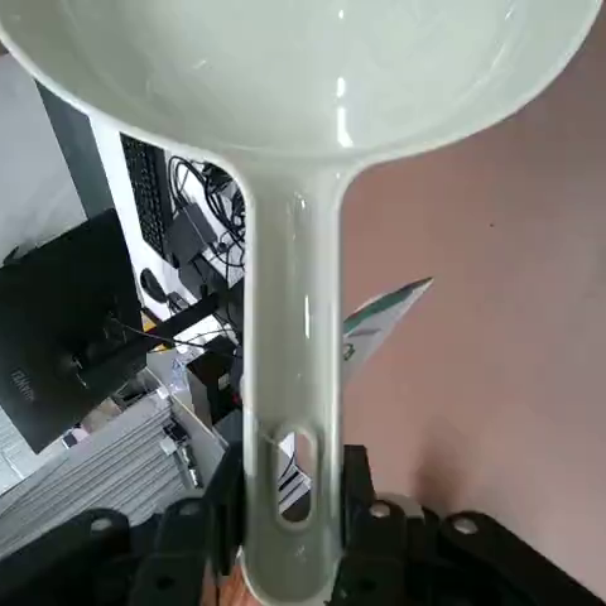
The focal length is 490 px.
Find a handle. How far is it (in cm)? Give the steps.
Location: (293, 325)
Endpoints: (245, 385), (340, 385)
Span in pixels = 340 − 245 = 95 px
Real span ≈ 2.8 cm
Distance from the camera = focal length × real span ÷ span in pixels = 490 × 2.8 ÷ 95 = 14.4 cm
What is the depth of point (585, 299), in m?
0.467
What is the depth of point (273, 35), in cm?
19.6
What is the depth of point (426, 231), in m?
0.566
